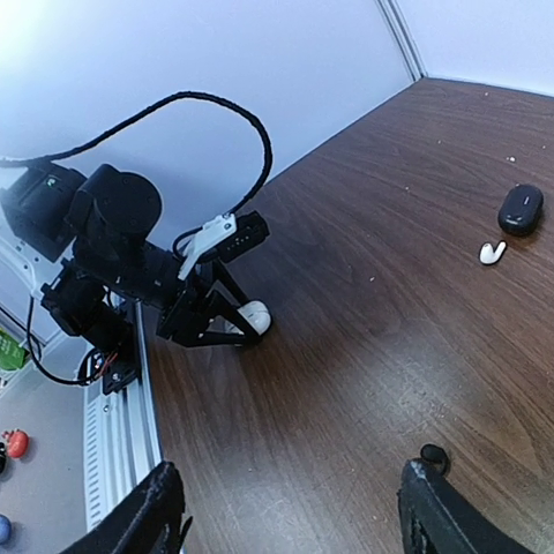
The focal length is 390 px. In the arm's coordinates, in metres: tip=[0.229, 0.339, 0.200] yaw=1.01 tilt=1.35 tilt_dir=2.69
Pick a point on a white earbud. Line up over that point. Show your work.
White earbud: pixel (491, 256)
Where the gripper would land: below the image
Offset right in the image ≈ 0.125 m
Offset up in the image ≈ 0.230 m
Image right, in the arm's axes = (cos(yaw), sin(yaw)) = (cos(1.01), sin(1.01)) = (0.532, 0.847)
Image up, in the arm's axes = (-sin(yaw), cos(yaw)) = (-0.847, 0.532)
Move = offset right × image right + offset up × image up = 0.125 × (0.532, 0.847) + 0.230 × (-0.847, 0.532) = (-0.128, 0.228) m
Goal = tip + move = (0.229, 0.339) + (-0.128, 0.228) = (0.101, 0.567) m
Distance to move = √((-0.128)² + 0.228²) = 0.261 m
Lined up already (within 0.02 m)? 0.261 ≥ 0.02, so no
